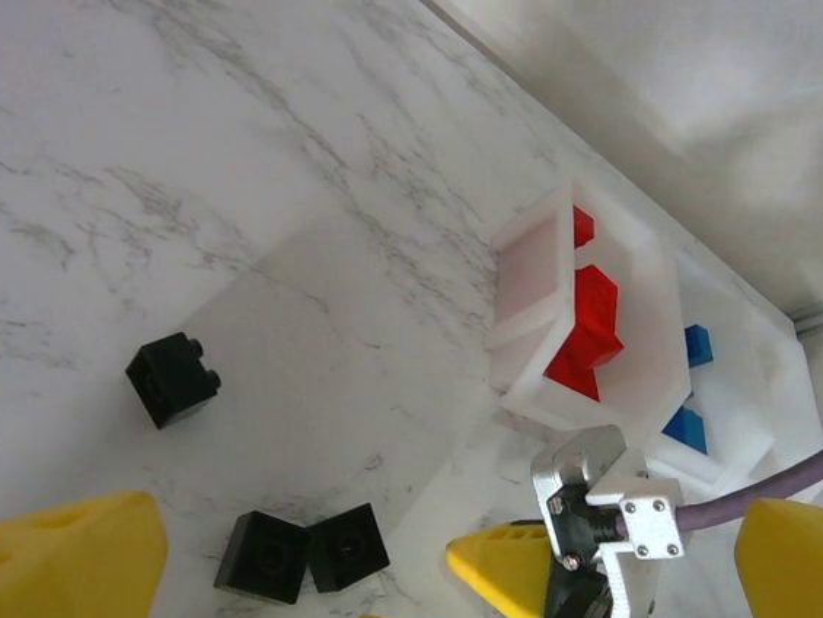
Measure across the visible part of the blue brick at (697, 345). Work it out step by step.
True size ≈ 3.5 cm
Edge pixels: (693, 325), (702, 363)
Size in pixels = √((702 − 693)² + (363 − 325)²) = 39 px
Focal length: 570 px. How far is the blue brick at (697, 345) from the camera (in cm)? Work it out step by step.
Distance from the camera = focal length × true size / size in pixels = 570 × 3.5 / 39 = 51.2 cm
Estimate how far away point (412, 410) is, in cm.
34.7
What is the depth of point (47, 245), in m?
0.25
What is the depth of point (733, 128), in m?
0.61
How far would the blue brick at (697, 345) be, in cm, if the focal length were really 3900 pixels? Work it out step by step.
Distance from the camera = focal length × true size / size in pixels = 3900 × 3.5 / 39 = 350.0 cm
